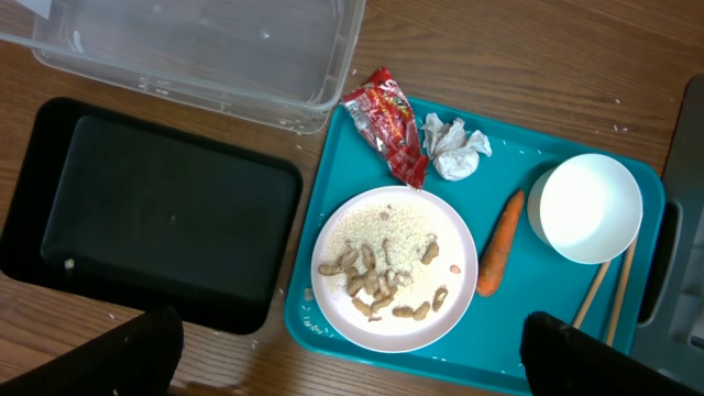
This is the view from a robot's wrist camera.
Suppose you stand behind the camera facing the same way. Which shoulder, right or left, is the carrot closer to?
Right
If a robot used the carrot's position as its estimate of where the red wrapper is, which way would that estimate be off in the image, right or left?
Right
